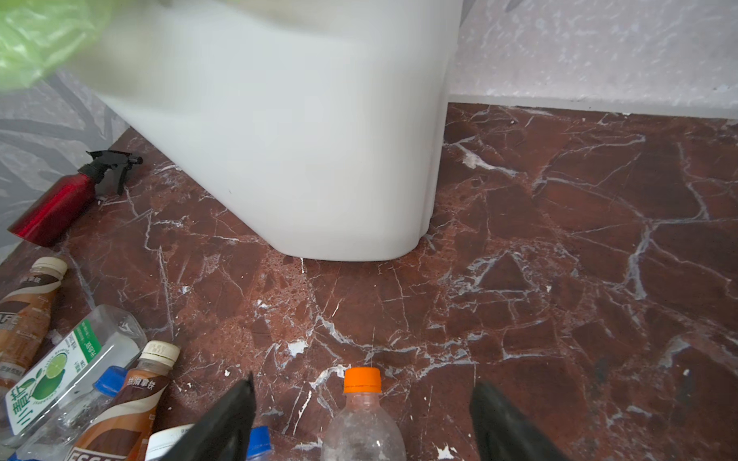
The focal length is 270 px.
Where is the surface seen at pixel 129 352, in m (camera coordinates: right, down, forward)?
(-0.264, 0.126, 0.287)

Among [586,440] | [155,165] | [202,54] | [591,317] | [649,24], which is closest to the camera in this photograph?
[202,54]

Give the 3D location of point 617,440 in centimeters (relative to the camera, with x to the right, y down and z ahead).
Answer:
(18.3, 14.5, 20.5)

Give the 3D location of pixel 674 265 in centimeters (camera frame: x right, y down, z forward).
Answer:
(27.5, 2.9, 25.7)

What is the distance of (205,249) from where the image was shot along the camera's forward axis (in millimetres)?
359

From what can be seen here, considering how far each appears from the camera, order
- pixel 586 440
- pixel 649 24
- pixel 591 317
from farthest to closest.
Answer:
1. pixel 649 24
2. pixel 591 317
3. pixel 586 440

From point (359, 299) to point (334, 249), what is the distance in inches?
2.35

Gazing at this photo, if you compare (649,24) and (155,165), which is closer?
(649,24)

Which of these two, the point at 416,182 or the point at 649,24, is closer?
the point at 416,182

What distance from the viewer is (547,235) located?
28.9cm

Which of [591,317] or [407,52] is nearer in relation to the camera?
[407,52]

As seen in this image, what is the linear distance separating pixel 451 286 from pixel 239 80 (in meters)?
0.243

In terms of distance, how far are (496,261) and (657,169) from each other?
20.0cm

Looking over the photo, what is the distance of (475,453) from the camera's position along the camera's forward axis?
214 millimetres

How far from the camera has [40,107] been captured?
18.91 inches

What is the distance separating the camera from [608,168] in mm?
316

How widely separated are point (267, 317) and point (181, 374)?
0.345 feet

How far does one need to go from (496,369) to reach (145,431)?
0.322 m

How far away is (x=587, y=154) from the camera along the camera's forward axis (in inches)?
12.93

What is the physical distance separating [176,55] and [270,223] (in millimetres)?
146

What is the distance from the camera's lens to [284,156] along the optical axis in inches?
6.36

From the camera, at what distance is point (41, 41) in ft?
0.282

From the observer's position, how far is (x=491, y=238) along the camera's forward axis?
0.978ft
